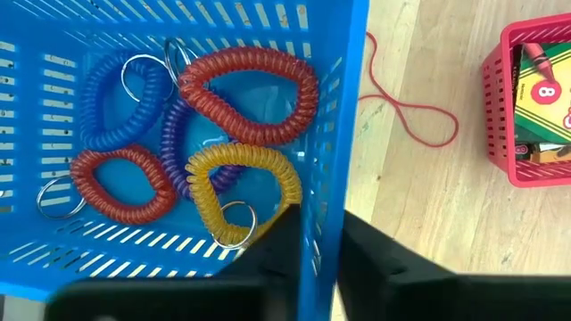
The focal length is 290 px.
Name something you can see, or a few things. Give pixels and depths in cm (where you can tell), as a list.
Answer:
- blue basket (178, 53)
- blue coil (102, 98): 20.9 cm
- yellow coil (241, 182): 20.1 cm
- purple coil (174, 134): 19.7 cm
- thin red band (395, 102)

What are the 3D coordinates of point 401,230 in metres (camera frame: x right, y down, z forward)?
(0.105, 0.062, 0.267)

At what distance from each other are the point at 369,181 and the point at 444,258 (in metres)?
0.099

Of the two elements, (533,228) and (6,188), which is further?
(533,228)

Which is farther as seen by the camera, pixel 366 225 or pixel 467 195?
pixel 467 195

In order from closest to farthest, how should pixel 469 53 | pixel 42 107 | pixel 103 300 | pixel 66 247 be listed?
pixel 103 300
pixel 66 247
pixel 42 107
pixel 469 53

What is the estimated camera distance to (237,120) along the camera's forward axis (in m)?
0.154

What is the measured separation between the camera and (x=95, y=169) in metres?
0.214

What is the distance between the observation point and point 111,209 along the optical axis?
20.3 centimetres

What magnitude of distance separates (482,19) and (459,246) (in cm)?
19.8

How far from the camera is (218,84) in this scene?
19.7 centimetres

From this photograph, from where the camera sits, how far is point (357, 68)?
0.080 meters

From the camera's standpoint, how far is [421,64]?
25.0 centimetres

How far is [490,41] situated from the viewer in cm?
24.1

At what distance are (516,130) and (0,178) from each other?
0.347 meters

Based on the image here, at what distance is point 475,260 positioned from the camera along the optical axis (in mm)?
260

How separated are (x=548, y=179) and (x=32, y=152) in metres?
0.351

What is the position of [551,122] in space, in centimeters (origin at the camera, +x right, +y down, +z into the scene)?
(18.5, -2.9, 20.0)
